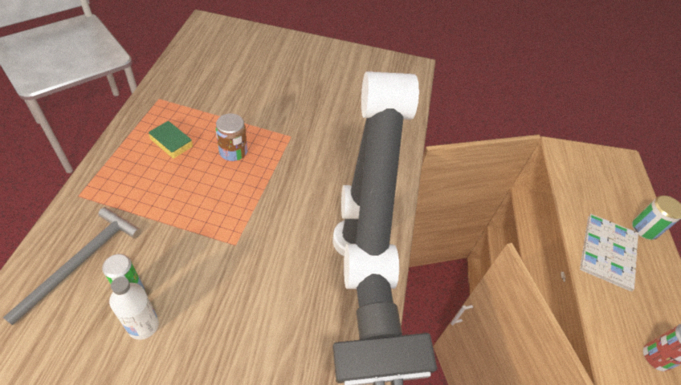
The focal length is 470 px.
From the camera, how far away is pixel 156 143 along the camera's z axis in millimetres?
1296

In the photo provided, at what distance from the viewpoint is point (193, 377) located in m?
0.94

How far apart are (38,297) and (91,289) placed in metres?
0.10

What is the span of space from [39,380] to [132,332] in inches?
7.28

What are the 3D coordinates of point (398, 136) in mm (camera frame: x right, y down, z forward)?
(94, -90, 765)

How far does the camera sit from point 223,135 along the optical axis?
1.22 meters

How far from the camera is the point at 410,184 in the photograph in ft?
4.30

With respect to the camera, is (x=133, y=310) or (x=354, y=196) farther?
(x=354, y=196)

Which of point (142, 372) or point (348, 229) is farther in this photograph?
point (348, 229)

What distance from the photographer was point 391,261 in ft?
2.50

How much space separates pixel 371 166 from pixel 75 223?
2.569 ft

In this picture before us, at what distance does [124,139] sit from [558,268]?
135.6 cm

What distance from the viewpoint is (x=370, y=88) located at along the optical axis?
739 millimetres

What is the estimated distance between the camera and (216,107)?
141.9 cm

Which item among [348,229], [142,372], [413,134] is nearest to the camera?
[142,372]

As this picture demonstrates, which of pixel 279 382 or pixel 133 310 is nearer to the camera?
pixel 133 310

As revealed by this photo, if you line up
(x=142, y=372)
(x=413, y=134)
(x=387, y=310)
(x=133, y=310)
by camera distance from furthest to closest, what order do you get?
(x=413, y=134), (x=142, y=372), (x=133, y=310), (x=387, y=310)

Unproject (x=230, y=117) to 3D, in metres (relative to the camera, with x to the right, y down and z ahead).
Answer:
(-0.286, -0.196, 1.237)

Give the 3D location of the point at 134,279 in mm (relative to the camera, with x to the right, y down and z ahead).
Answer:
(-420, 178, 966)

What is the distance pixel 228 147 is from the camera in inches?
48.95

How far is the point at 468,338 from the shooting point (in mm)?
1528

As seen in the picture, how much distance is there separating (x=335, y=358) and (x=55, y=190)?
1.88m

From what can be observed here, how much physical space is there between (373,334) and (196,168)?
0.76 m
